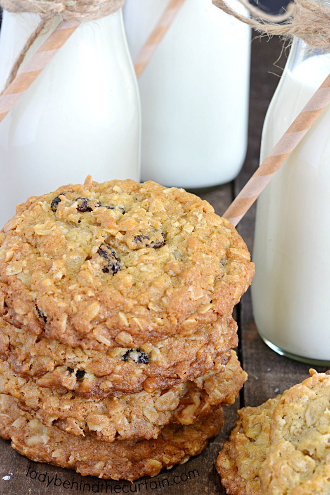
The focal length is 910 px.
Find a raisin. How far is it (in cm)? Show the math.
Location: (109, 258)
Opposite edges: (102, 242), (116, 272)
Apparent span = √((116 − 102)² + (272 − 242)²) = 33 px
True span ≈ 1.2 cm
Depth = focal length × true span / apparent span = 910 × 1.2 / 33 = 33.1 cm
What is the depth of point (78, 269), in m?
0.345
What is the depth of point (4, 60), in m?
0.434
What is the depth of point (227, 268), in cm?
35.7
